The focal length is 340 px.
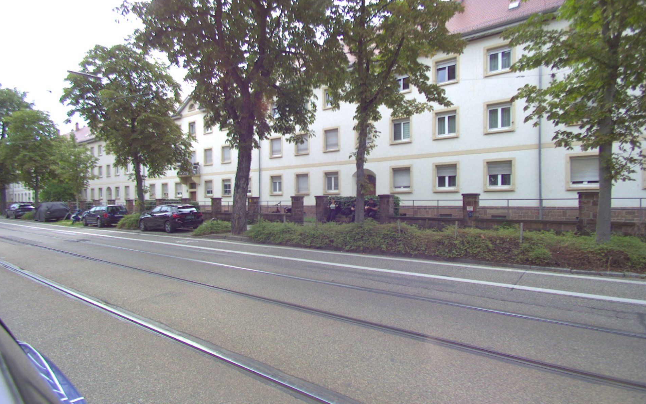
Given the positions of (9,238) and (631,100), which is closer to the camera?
(631,100)

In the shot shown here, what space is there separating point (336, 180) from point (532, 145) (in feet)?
39.3

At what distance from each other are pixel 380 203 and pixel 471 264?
861cm

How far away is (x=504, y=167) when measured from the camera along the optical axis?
18.0 meters

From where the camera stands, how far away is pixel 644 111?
7460 mm

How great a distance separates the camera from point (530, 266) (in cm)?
775

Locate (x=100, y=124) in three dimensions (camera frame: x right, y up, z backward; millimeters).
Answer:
(-14539, 4924, -21922)

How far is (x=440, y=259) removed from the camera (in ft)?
29.0

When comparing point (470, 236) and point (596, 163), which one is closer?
point (470, 236)

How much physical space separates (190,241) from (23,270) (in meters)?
6.08

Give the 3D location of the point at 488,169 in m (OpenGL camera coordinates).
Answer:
(8.93, 1.72, -18.43)

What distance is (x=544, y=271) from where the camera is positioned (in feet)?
24.2

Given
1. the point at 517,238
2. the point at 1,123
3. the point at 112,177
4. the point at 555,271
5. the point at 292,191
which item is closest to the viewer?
the point at 555,271

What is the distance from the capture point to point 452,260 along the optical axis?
877 cm

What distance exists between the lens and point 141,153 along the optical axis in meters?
21.3

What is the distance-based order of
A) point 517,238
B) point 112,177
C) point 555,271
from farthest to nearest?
1. point 112,177
2. point 517,238
3. point 555,271

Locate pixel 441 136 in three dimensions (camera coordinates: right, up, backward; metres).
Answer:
(6.94, 3.72, -19.87)

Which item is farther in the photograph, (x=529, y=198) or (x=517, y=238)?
(x=529, y=198)

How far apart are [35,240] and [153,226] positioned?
506 cm

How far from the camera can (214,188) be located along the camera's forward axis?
106 feet

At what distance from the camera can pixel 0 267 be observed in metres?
7.95

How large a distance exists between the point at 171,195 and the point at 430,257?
111ft

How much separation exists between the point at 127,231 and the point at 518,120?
22.0 m
